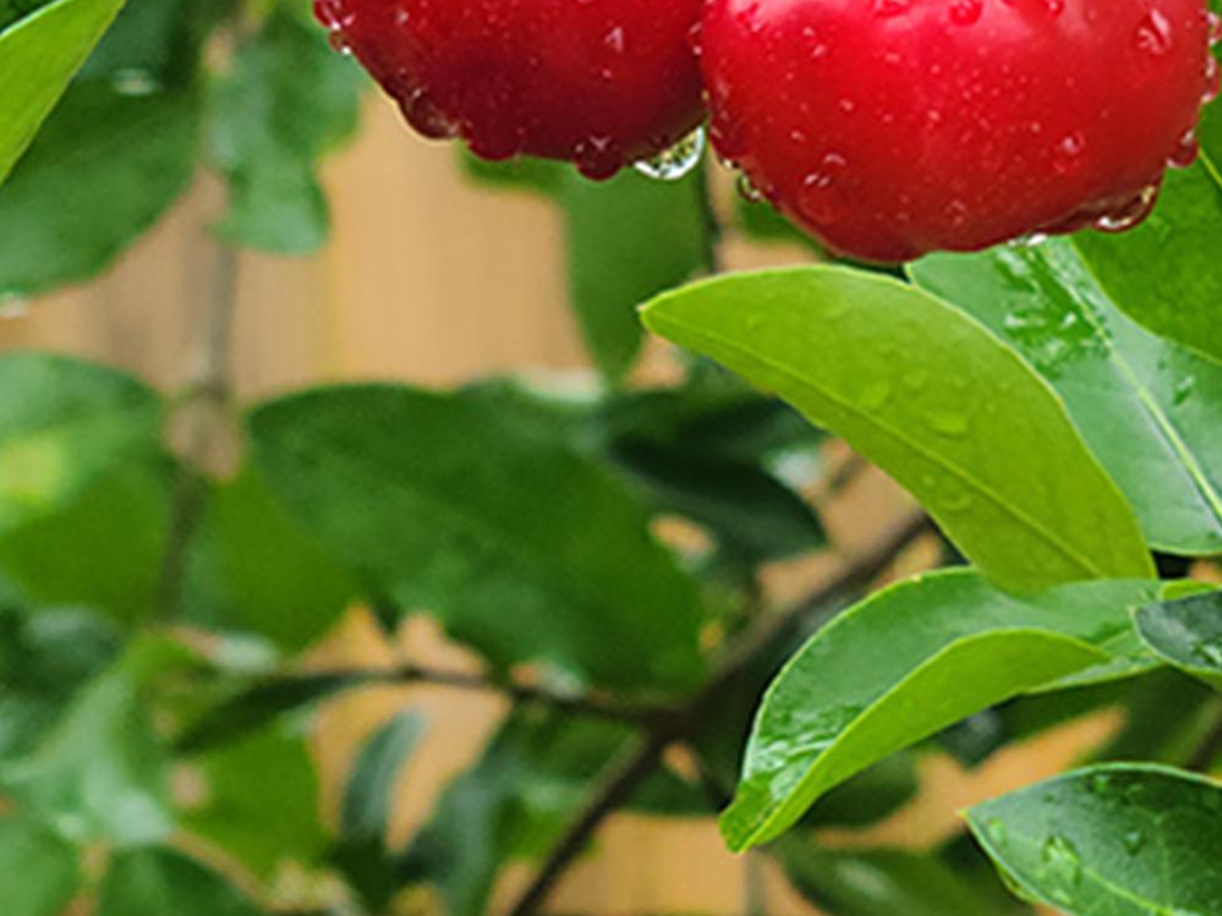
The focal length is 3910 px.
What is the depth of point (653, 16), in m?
0.18
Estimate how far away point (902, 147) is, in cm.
17.1
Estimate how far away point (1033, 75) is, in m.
0.17
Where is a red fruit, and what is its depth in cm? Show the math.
Pixel: (959, 60)
Opposite edges: (702, 75), (1216, 34)
Size in pixels = √((1216 - 702)² + (75 - 34)²) = 516 px
True size ≈ 2.3 cm
Distance from the camera = focal length × true size / size in pixels = 3910 × 2.3 / 516 = 17.4 cm
